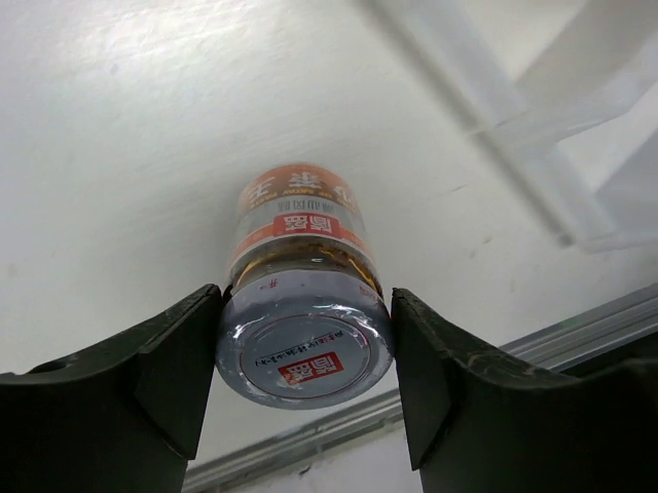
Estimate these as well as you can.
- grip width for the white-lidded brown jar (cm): 5.1
